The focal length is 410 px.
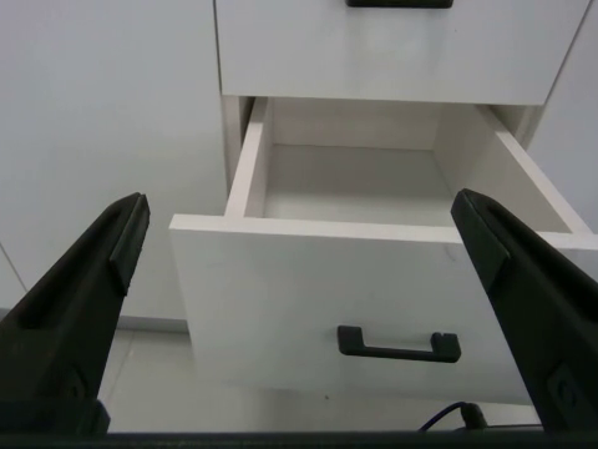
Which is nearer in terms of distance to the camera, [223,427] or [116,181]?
[116,181]

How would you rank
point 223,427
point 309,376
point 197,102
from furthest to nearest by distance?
point 223,427 > point 197,102 > point 309,376

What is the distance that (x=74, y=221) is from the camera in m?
0.59

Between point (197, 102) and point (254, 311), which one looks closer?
point (254, 311)

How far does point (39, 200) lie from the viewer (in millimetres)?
566

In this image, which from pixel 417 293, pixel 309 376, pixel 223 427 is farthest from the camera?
pixel 223 427

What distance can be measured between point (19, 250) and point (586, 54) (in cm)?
79.0

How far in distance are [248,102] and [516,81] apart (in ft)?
1.02

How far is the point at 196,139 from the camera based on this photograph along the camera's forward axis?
1.687 feet

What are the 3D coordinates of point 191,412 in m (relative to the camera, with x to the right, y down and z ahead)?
(-0.184, 0.321, 0.690)

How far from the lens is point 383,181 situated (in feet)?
2.11

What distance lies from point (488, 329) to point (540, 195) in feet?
0.55

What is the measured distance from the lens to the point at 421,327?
0.34 m

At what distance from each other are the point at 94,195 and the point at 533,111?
570 millimetres

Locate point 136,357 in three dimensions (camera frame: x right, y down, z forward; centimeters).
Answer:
(-30.3, 24.8, 74.9)

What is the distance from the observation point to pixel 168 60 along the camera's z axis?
0.46 m

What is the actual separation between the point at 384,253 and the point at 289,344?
0.427ft

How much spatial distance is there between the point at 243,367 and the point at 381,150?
1.476 ft

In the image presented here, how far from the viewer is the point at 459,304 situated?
324mm

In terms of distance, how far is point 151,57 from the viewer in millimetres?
458

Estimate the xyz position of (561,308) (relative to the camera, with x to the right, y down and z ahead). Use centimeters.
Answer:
(5.2, 1.7, 8.5)

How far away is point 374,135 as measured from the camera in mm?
694

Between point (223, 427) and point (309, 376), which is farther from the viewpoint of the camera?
point (223, 427)
